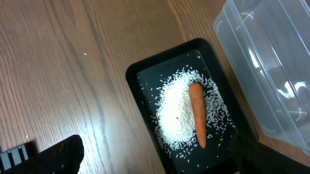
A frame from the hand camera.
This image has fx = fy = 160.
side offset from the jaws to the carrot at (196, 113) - Right: 8.5 centimetres.
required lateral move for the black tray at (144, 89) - Left.
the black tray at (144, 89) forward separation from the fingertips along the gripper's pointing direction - 23.8 centimetres.
